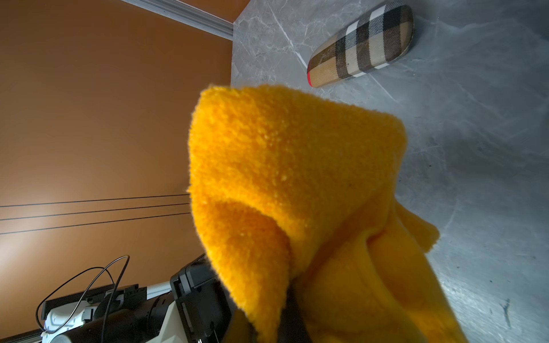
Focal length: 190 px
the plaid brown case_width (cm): 7
